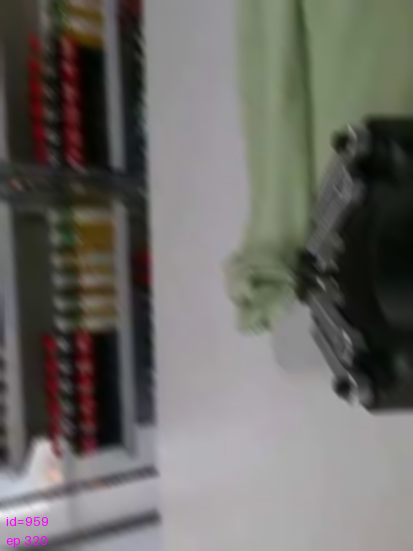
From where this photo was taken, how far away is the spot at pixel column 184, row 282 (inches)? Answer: 18.6
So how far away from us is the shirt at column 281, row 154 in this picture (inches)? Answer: 10.6
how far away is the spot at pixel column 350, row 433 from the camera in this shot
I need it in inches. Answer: 8.5
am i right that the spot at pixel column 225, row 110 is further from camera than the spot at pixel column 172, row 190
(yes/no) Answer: No
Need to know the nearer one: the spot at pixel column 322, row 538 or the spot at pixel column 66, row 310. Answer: spot at pixel column 322, row 538
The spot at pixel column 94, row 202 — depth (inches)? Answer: 49.7
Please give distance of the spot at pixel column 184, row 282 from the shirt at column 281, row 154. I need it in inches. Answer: 9.4
